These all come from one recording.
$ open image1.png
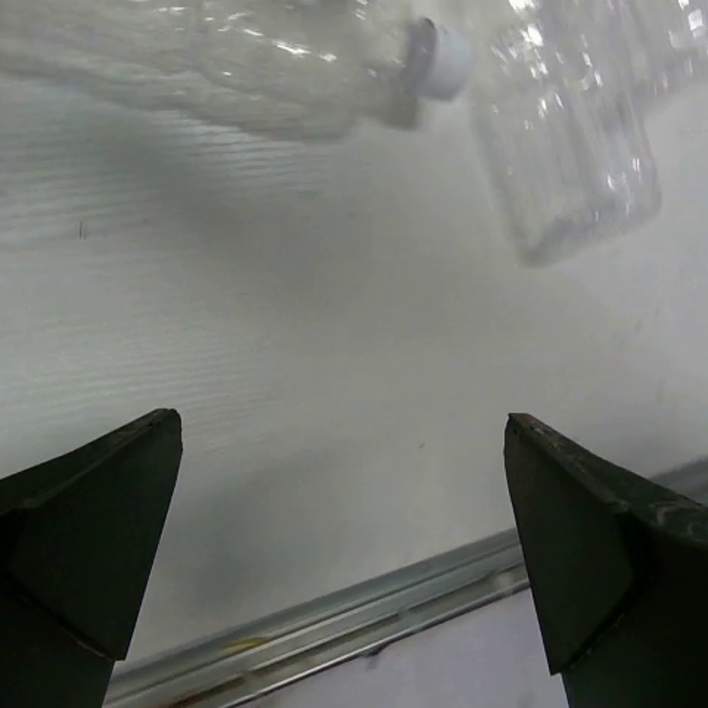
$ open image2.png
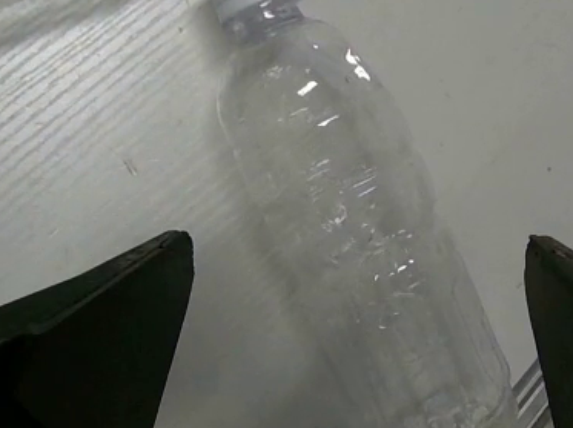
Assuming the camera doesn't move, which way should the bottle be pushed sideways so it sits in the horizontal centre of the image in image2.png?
left
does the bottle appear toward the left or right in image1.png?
right
